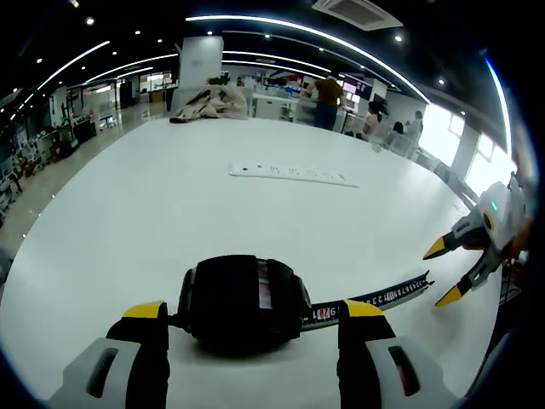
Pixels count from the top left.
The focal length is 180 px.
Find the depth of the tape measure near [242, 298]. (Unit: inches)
It's roughly 3.2 in from the lens.
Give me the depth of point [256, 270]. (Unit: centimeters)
That's 9.4 cm.
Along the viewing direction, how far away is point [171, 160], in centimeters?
Depth: 35.5 cm.
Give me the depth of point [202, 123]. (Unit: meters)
It's roughly 0.634 m from the lens.
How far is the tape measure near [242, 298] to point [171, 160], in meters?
Roughly 0.371 m.
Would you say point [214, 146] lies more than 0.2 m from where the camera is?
Yes
